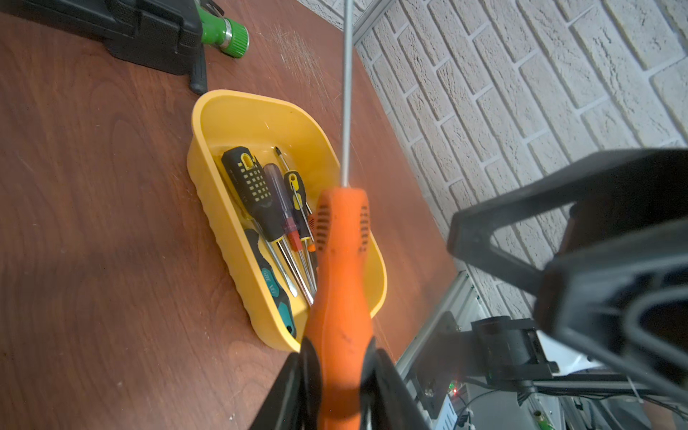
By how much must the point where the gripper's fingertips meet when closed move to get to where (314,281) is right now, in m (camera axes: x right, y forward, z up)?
(-0.028, 0.175, -0.014)

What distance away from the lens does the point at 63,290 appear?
15.4 cm

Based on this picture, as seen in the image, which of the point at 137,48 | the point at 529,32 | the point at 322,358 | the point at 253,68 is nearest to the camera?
the point at 322,358

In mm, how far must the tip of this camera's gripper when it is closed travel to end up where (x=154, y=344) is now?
158

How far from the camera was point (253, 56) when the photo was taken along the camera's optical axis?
365mm

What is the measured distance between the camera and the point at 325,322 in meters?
0.067

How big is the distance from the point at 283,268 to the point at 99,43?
26.0 centimetres

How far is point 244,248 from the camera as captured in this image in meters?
0.179

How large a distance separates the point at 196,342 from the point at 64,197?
135 millimetres

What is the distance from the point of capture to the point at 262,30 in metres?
0.409

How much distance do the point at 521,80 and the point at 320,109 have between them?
0.451 metres

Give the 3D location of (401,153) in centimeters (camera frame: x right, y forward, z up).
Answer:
(16.7, 63.8, 16.7)

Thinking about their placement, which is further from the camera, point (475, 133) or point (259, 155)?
point (475, 133)

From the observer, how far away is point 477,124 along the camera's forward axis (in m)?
0.588

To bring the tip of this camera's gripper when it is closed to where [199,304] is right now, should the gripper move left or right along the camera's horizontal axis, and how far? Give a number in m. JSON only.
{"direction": "left", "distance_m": 0.116}

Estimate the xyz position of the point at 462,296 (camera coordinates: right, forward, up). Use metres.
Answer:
(0.287, 0.557, -0.165)

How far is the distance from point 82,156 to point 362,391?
25.1 centimetres

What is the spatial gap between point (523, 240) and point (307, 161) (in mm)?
553

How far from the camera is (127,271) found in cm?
17.8

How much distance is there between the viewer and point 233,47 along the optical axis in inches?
12.14

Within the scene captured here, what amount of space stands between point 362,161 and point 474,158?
1.062ft

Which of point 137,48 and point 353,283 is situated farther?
point 137,48

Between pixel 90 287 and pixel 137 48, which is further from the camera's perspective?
pixel 137 48

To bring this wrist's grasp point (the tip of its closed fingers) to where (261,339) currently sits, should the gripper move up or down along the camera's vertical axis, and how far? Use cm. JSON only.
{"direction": "down", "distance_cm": 4.9}

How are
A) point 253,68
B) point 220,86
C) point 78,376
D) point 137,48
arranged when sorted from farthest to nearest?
point 253,68, point 220,86, point 137,48, point 78,376

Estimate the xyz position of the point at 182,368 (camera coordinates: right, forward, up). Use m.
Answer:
(-0.116, 0.179, -0.103)

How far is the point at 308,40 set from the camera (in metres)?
0.511
